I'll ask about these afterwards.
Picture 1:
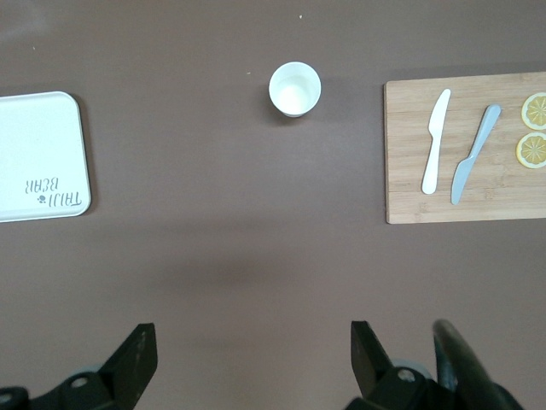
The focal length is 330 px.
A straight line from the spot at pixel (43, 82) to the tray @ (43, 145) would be 0.111 m long.
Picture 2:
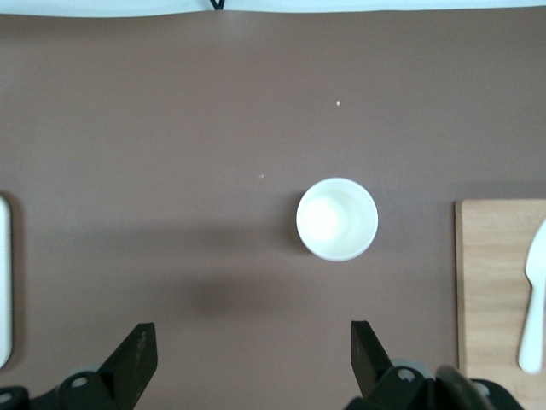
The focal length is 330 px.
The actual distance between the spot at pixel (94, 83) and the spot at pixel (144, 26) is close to 0.093 m.
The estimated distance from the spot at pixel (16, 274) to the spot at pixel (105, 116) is 0.218 m.
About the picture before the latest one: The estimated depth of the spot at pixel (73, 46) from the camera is 0.573 m.
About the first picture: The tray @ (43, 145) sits 0.586 m from the camera.
